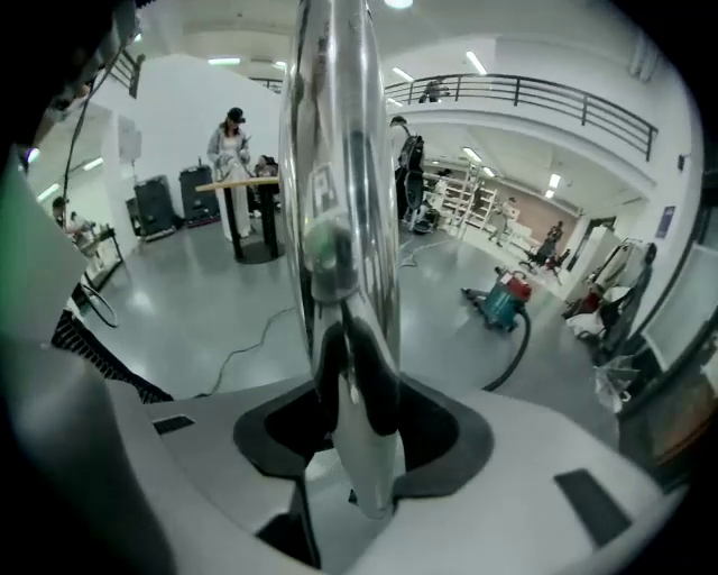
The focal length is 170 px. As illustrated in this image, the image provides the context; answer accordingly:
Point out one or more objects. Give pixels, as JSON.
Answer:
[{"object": "shiny metal tube", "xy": [336, 169]}]

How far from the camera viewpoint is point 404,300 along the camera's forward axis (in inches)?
55.54

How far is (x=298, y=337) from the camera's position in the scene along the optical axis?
3.203 feet
